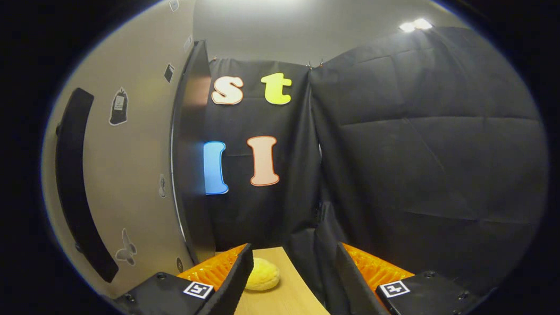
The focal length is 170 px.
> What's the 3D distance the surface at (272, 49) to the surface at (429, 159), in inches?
about 48.5 inches
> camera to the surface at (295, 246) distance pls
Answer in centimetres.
about 80.9 centimetres
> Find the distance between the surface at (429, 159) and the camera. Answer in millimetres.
about 384 millimetres
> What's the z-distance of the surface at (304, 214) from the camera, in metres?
about 0.834 metres
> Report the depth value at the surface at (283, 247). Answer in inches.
about 32.3 inches
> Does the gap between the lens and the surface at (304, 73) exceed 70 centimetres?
yes
